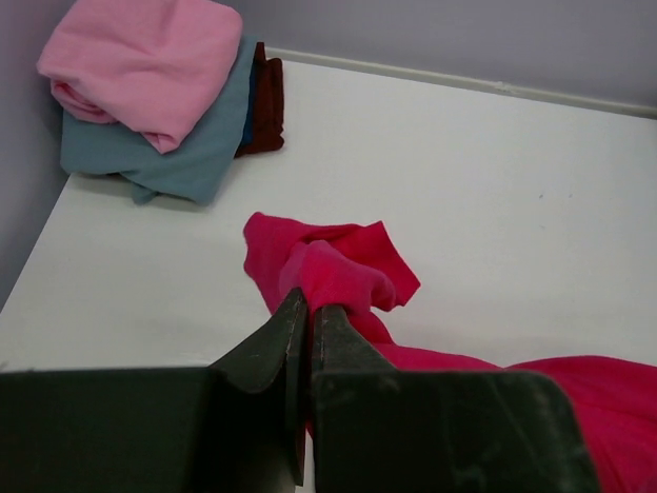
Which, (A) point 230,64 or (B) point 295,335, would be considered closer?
(B) point 295,335

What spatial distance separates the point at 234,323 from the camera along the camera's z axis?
468 millimetres

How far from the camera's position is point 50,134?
526mm

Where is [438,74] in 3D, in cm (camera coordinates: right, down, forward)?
(18.1, -28.3, 67.8)

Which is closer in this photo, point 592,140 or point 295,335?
point 295,335

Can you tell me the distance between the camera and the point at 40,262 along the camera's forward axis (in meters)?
0.48

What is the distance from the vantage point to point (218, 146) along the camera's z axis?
20.20 inches

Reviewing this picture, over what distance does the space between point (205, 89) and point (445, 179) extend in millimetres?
336

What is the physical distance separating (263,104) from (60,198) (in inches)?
11.45

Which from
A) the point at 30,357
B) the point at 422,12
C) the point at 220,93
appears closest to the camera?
the point at 30,357

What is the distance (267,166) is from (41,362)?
349 millimetres

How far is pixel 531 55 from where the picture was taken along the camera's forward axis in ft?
2.08

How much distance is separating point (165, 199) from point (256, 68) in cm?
23.1

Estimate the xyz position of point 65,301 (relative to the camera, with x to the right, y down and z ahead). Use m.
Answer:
(-0.300, 0.063, 0.467)

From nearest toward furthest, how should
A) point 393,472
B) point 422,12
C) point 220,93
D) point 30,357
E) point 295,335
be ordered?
1. point 393,472
2. point 295,335
3. point 30,357
4. point 220,93
5. point 422,12

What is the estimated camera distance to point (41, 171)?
0.52m

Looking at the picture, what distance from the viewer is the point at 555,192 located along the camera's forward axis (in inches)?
22.95

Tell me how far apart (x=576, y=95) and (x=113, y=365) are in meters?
0.79

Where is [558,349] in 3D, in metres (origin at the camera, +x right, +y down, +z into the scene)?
(0.272, 0.121, 0.479)

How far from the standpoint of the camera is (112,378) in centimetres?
3.3

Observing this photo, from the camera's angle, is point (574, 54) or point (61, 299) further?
point (574, 54)

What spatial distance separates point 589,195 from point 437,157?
22.3 centimetres

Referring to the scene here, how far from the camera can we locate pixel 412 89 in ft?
2.15
